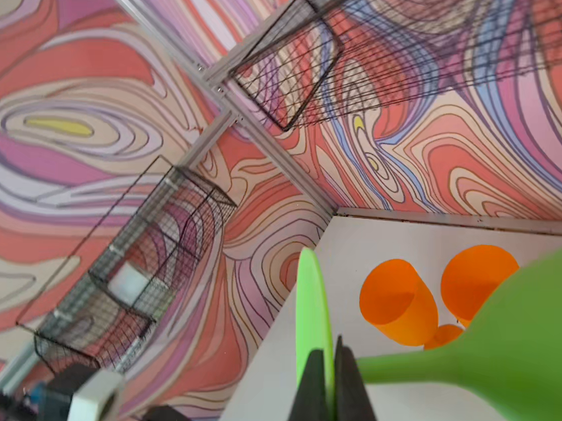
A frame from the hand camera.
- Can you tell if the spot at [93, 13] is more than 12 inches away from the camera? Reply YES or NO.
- YES
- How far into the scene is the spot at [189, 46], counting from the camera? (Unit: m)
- approximately 0.754 meters
